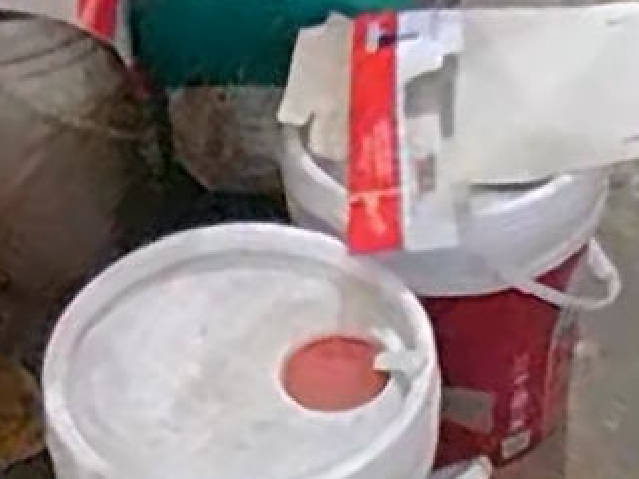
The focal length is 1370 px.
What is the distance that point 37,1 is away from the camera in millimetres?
1405

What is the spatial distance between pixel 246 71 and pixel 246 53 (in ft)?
0.063

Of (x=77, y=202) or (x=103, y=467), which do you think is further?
(x=77, y=202)

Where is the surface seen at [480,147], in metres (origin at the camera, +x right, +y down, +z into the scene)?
(0.148, -0.084, 1.260)

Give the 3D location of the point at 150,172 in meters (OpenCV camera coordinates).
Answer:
(-0.189, -0.075, 1.535)

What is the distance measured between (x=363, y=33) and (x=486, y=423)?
1.334 feet

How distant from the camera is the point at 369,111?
1.289 m

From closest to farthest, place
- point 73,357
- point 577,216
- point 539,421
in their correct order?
point 73,357, point 577,216, point 539,421

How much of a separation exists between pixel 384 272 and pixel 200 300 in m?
0.154

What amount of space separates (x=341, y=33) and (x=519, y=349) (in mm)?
359

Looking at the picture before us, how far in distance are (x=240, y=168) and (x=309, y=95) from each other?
23.2 centimetres

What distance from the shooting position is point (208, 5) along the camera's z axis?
147.0cm

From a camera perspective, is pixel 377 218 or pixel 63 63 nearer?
pixel 377 218

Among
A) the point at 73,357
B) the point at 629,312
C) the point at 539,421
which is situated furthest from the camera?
the point at 629,312

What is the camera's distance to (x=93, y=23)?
1439mm

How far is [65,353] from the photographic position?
1.084m

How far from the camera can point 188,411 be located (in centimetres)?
105.3

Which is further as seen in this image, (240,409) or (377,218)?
(377,218)

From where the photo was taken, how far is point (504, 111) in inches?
50.98

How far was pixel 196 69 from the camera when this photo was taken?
148.3 centimetres

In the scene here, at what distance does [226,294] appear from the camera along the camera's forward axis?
3.694ft

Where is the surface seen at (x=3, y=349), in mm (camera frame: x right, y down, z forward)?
(-351, 122, 1522)

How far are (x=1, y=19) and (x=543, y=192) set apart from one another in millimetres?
589
